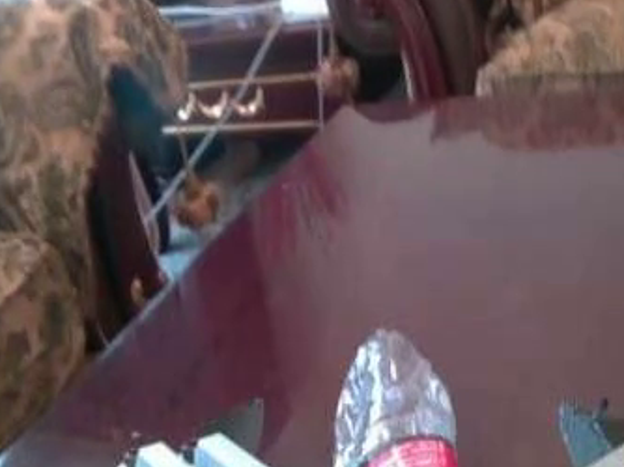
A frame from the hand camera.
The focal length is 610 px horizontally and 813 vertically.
[request] Tell me the distance between the camera and the point at column 466, row 339.
[reply] 39.4 cm.
[request] Compute the norm of the vector from the point at column 273, row 4 to the point at column 383, row 141.
[reply] 98.1 cm.
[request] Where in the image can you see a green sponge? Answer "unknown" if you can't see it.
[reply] unknown
[request] Give the pixel coordinates of the dark table. Answer "unknown" if you can't see it.
[reply] column 518, row 226
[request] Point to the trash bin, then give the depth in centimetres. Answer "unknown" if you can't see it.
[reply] unknown
[request] Give a pixel on the red label, and its distance along the optical axis in centimetres. Answer "unknown" if you can't see it.
[reply] column 410, row 466, 22.9 cm
